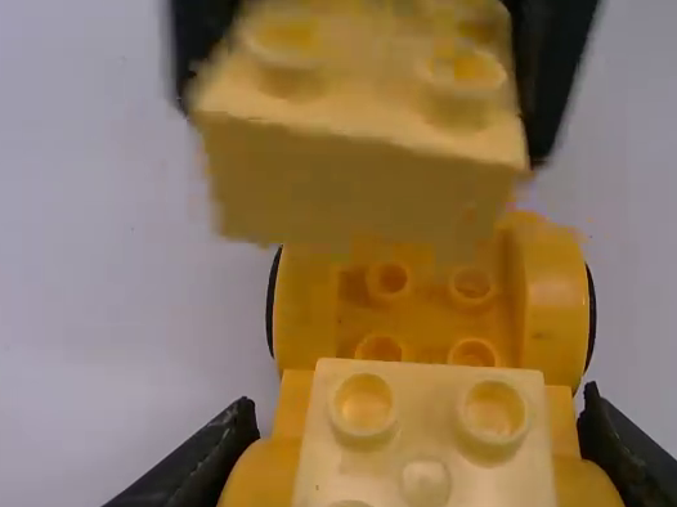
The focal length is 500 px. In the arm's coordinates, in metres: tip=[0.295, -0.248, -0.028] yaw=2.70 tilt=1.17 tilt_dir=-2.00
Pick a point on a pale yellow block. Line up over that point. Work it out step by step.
Pale yellow block: pixel (425, 484)
Spot straight below the gripper: (406, 430)
Offset right in the picture ~ 0.004 m
Offset up in the picture ~ -0.017 m
Picture right, in the arm's axes = (cos(yaw), sin(yaw)) = (cos(2.70), sin(2.70)) = (-0.904, 0.427)
Picture up, in the arm's axes = (-sin(yaw), cos(yaw)) = (-0.427, -0.904)
Move = offset right * picture right + offset up * picture up = 0.004 * (-0.904, 0.427) + (-0.017) * (-0.427, -0.904) = (0.004, 0.017) m
New position = tip + move = (0.295, -0.248) + (0.004, 0.017) = (0.299, -0.231) m
Distance to move = sqrt(0.004**2 + 0.017**2) = 0.017 m
Already lined up (within 0.02 m)? 0.017 < 0.02, so yes
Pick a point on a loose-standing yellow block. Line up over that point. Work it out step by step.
Loose-standing yellow block: pixel (355, 180)
Spot straight below the gripper: (406, 430)
Offset right in the picture ~ -0.003 m
Offset up in the picture ~ 0.005 m
Picture right, in the arm's axes = (cos(yaw), sin(yaw)) = (cos(2.70), sin(2.70)) = (-0.904, 0.427)
Picture up, in the arm's axes = (-sin(yaw), cos(yaw)) = (-0.427, -0.904)
Move = offset right * picture right + offset up * picture up = -0.003 * (-0.904, 0.427) + 0.005 * (-0.427, -0.904) = (0.001, -0.006) m
New position = tip + move = (0.295, -0.248) + (0.001, -0.006) = (0.296, -0.254) m
Distance to move = sqrt(0.001**2 + (-0.006)**2) = 0.006 m
Already lined up (within 0.02 m)? 0.006 < 0.02, so yes
